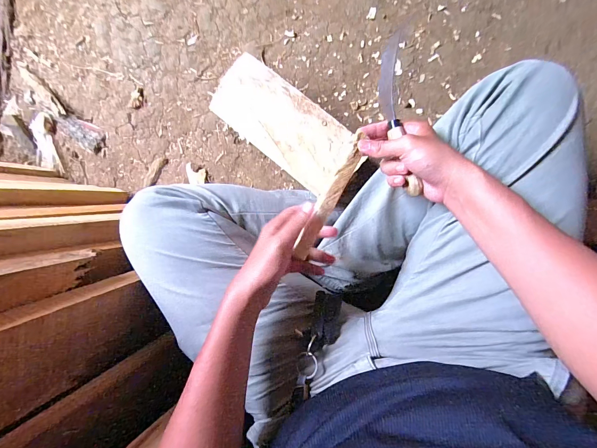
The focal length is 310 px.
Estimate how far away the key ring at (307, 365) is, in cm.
39.6
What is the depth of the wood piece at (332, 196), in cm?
38.6
